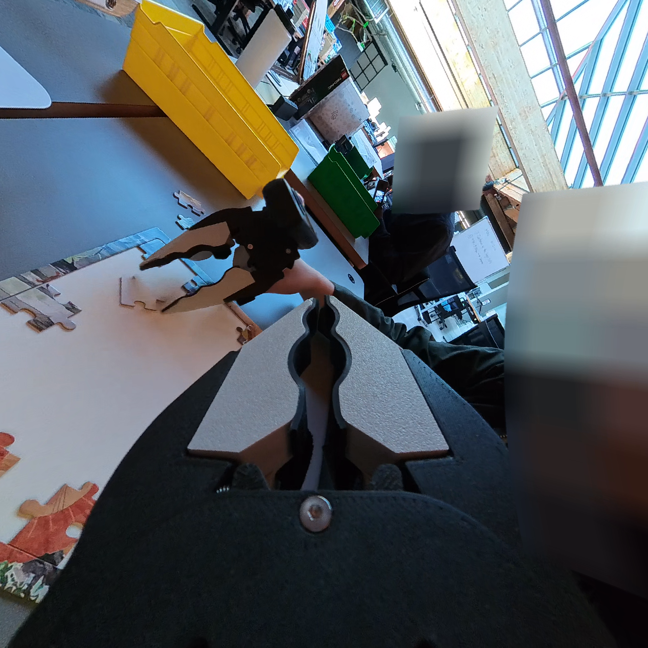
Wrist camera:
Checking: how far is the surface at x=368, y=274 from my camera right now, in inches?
Estimated at 48.3 inches.
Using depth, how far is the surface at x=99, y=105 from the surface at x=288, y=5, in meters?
Around 5.388 meters, point to point.
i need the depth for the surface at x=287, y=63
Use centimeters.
Depth: 379.1 centimeters.
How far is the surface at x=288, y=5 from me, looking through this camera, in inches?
149.4 inches, roughly.
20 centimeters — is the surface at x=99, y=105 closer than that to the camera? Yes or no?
No
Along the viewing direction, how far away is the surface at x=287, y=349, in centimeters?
9.6 centimeters, roughly.
